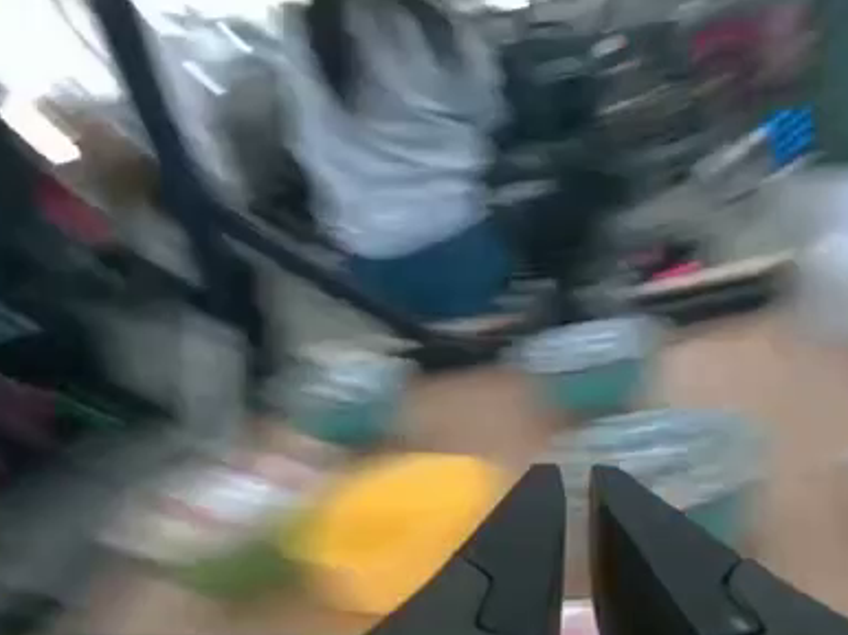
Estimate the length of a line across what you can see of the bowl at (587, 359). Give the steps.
True span ≈ 10.6 cm
Edges: (533, 377), (650, 359)
Span in the image = √((650 − 533)² + (377 − 359)²) = 118 px
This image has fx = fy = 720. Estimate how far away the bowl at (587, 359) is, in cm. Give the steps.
Depth = focal length × true span ÷ span in the image = 720 × 10.6 ÷ 118 = 64.7 cm
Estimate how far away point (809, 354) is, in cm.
67.8
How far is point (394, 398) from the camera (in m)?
0.761
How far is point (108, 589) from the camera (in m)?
0.526
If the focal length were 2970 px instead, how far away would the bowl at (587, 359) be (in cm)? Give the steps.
Depth = focal length × true span ÷ span in the image = 2970 × 10.6 ÷ 118 = 266.8 cm
